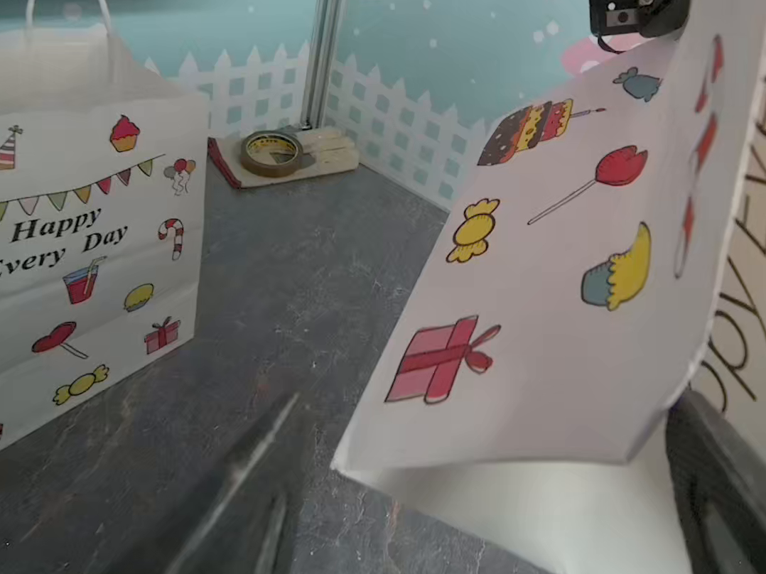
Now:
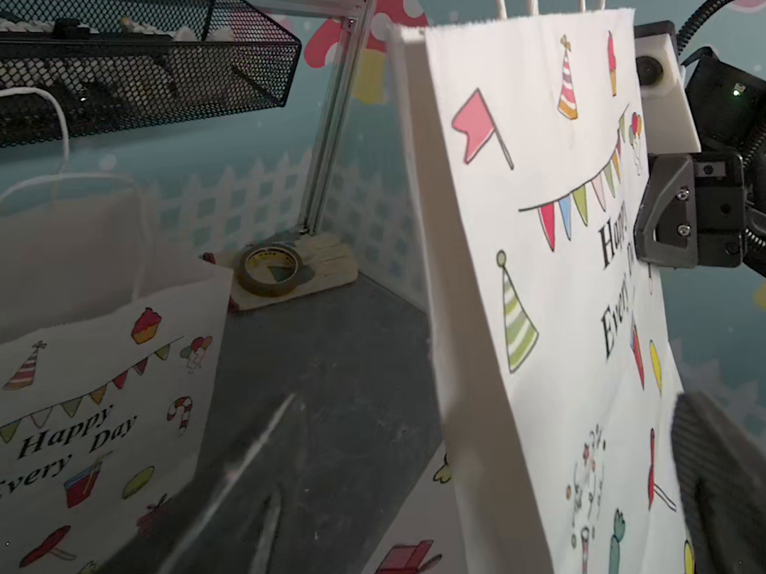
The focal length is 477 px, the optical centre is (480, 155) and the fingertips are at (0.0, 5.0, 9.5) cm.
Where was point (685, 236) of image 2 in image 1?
[647, 6]
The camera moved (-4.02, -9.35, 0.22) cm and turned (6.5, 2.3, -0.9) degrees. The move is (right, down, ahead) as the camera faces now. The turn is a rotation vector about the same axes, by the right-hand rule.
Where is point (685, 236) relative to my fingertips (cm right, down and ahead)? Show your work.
Same point in image 1: (647, 6)
Lens distortion: small, but non-square pixels can throw off triangulation
Depth by eye ≈ 28.3 cm
Right of the camera ≈ 12.1 cm
Down from the camera ≈ 4.5 cm
From the fingertips = (right, down, depth) - fingertips = (12.1, 4.5, 28.3) - (0.0, 5.0, 9.5) = (12.1, -0.5, 18.8) cm
If I closed now, would that point be between the fingertips? no
